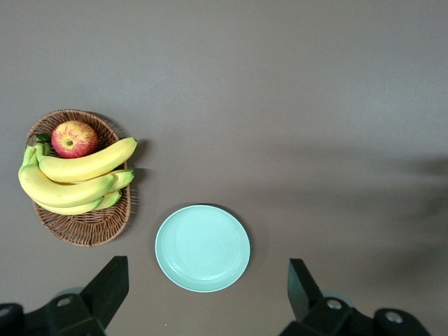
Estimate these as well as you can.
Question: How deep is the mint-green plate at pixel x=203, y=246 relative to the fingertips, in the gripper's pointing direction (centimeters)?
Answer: Looks like 41.0 cm.

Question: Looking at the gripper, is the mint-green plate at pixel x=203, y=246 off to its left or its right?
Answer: Left.

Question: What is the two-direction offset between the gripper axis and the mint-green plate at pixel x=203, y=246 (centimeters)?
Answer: Move 4.0 cm to the left and 13.8 cm down.

